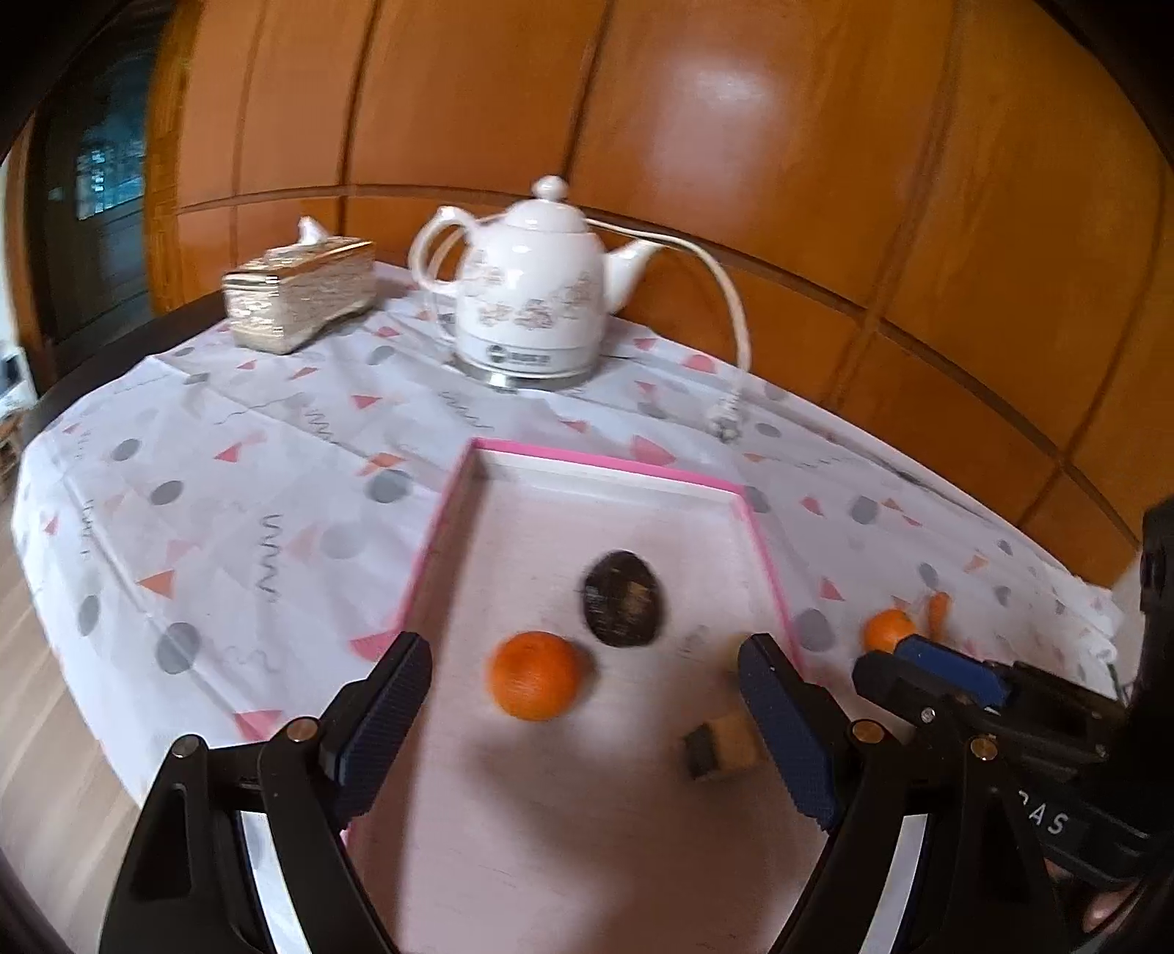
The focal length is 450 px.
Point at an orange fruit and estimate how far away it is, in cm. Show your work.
Location: (536, 674)
Edge pixels: (489, 661), (578, 690)
Apparent size = sqrt((578 - 489)^2 + (690 - 661)^2) = 94 px
Actual size: about 3.7 cm
Depth = focal length * actual size / apparent size = 450 * 3.7 / 94 = 17.7 cm
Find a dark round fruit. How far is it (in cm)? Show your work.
Location: (621, 591)
Edge pixels: (619, 550), (625, 645)
Apparent size = sqrt((625 - 619)^2 + (645 - 550)^2) = 95 px
Actual size: about 4.7 cm
Depth = focal length * actual size / apparent size = 450 * 4.7 / 95 = 22.3 cm
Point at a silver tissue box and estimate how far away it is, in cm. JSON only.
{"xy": [283, 296], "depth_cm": 35.5}
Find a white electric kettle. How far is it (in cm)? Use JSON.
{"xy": [536, 289], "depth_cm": 34.8}
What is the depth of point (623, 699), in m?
0.200
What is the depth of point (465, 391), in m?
0.380
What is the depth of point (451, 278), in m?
0.539
